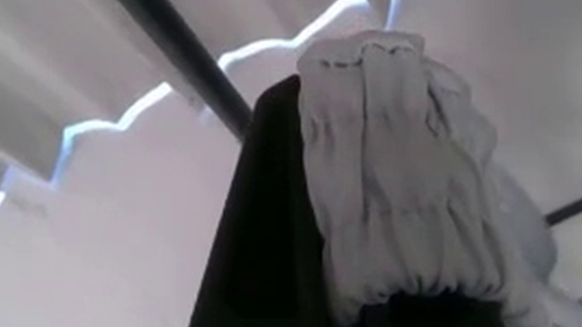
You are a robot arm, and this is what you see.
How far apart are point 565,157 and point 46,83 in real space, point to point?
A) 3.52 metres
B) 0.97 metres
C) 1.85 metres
B
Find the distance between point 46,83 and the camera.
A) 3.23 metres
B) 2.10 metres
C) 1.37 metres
C
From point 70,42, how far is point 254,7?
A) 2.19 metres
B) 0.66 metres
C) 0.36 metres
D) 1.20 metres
C
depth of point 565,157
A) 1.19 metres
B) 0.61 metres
A
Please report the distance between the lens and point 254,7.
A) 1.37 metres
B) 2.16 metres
A
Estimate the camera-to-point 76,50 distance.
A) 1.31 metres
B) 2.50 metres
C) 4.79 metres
A
